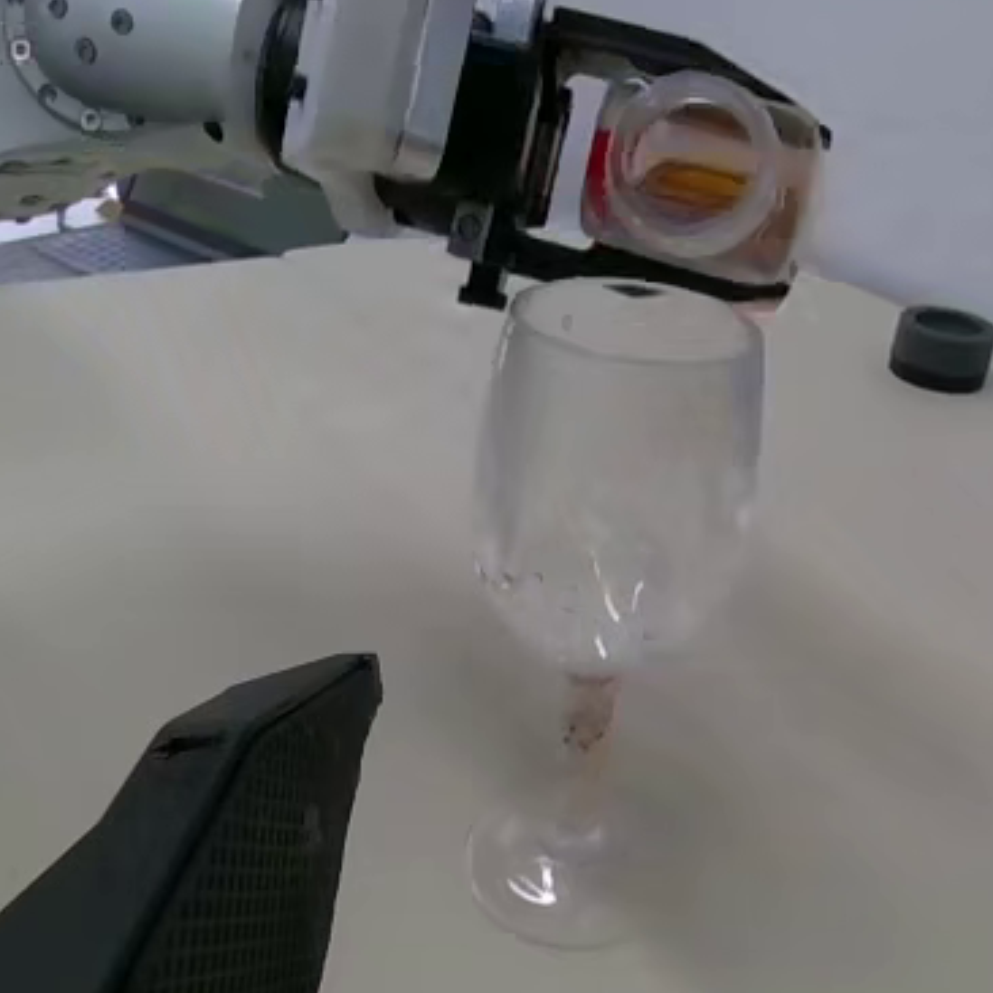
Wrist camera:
> For a two-finger grasp, how wide is the bottle, in millimeters? Format: JSON
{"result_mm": 55}
> distance camera the bottle
(Unit: millimeters) Format: JSON
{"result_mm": 257}
